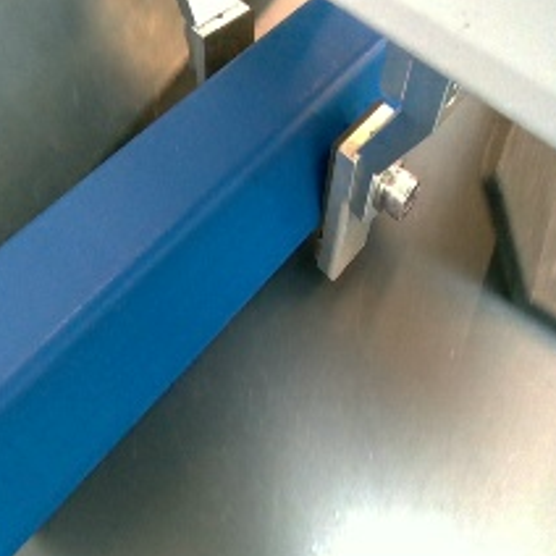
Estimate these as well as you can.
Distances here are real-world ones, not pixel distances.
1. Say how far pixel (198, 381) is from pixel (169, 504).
I get 1.1 inches.
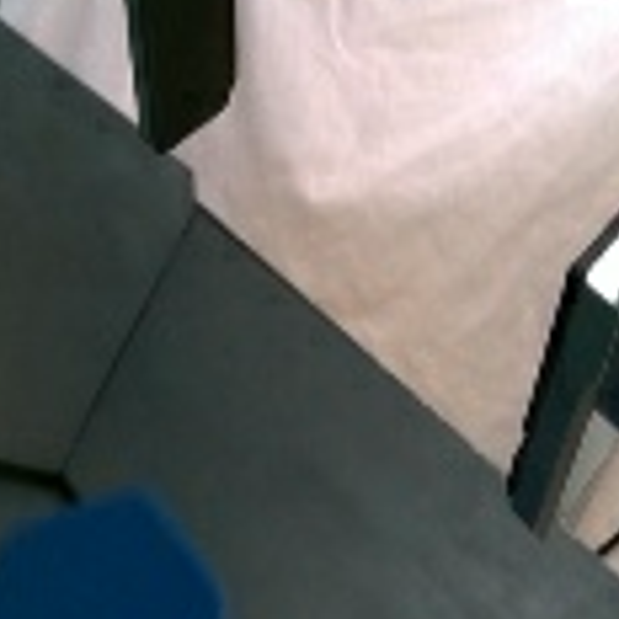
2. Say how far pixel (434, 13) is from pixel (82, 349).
I get 14.5 inches.
